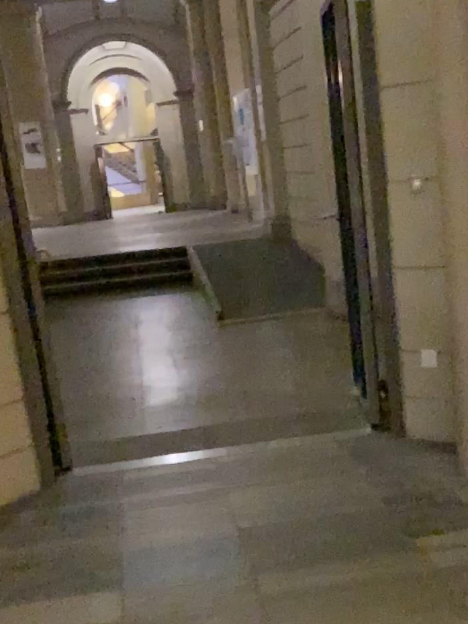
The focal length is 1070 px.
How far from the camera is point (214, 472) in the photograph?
4.85 meters

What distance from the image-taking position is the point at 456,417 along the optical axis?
475cm

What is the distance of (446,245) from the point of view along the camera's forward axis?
4.55 meters

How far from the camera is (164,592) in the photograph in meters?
3.58

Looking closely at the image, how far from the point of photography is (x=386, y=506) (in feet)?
13.7

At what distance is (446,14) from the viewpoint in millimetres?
4461

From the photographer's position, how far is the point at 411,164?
486cm

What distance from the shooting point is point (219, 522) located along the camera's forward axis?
4202 mm
